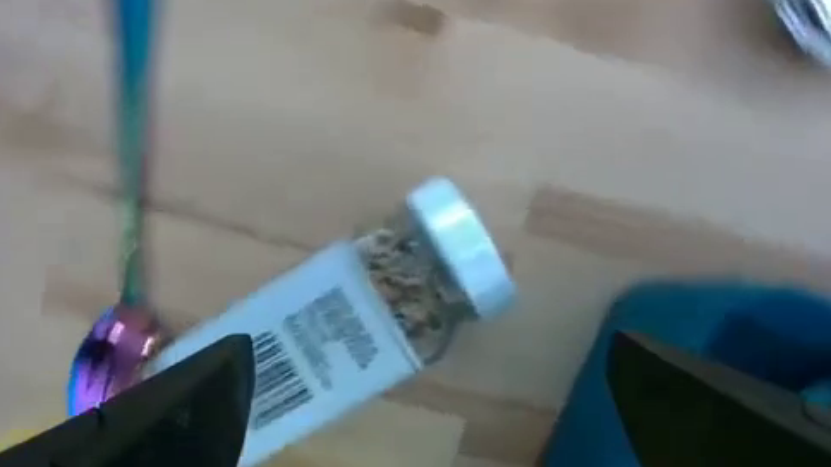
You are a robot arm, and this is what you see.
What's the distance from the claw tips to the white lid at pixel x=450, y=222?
0.050 m
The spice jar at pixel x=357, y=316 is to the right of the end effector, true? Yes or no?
no
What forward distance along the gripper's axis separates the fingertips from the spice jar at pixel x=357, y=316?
0.041 m
